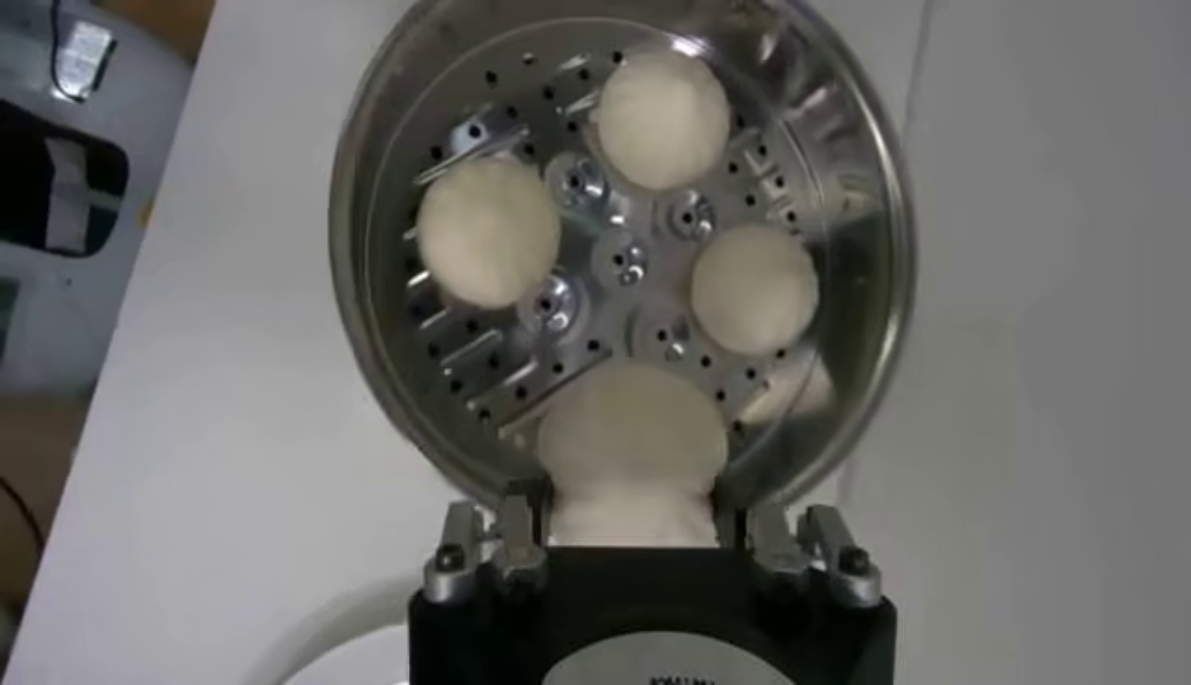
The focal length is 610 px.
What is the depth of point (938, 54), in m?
0.595
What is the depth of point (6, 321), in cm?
83.5
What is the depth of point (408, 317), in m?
0.331
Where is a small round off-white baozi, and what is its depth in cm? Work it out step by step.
Location: (490, 228)
Edges: (488, 159), (488, 308)
Size in the image = 308 - 159 = 149 px
Actual size ≈ 7.7 cm
Depth = focal length × actual size / size in the image = 610 × 7.7 / 149 = 31.5 cm
